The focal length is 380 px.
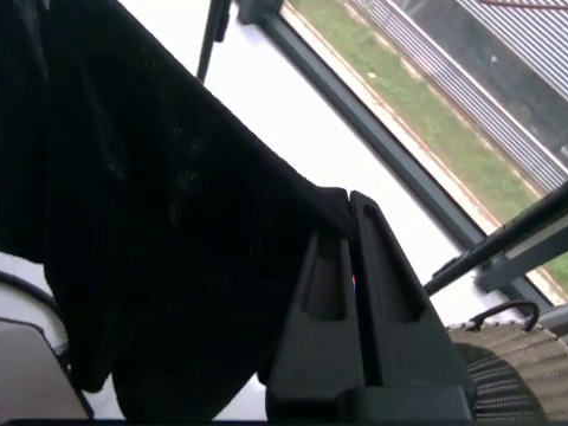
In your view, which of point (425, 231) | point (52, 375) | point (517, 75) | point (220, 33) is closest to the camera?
point (52, 375)

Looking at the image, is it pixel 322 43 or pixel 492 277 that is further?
pixel 322 43

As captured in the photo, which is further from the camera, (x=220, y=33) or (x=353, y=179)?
(x=353, y=179)

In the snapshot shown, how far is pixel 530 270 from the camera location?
44.15 inches

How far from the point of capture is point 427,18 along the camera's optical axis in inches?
48.72

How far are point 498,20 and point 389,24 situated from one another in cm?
38.0

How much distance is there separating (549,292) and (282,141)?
1067mm

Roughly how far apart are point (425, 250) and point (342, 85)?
74.7 centimetres

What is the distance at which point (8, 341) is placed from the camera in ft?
1.937

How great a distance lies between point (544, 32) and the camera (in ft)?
3.316

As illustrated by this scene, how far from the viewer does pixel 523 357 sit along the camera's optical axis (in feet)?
2.463

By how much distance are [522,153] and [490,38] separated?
37.2cm

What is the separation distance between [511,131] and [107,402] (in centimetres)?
131.5

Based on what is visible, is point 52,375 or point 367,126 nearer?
point 52,375

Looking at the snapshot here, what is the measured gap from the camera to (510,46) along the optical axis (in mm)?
1084

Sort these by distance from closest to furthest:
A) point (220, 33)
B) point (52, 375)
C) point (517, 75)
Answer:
point (52, 375) → point (220, 33) → point (517, 75)

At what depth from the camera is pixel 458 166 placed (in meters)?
1.340

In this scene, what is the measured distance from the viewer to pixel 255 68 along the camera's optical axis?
1530 millimetres

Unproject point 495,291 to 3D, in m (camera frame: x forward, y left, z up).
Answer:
(1.275, -0.739, -0.275)

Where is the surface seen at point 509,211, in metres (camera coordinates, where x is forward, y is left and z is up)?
(1.257, -0.780, 0.006)

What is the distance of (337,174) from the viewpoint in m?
1.357

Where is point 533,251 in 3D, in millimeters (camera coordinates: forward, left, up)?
(1106, -763, -118)

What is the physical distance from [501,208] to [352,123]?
639mm
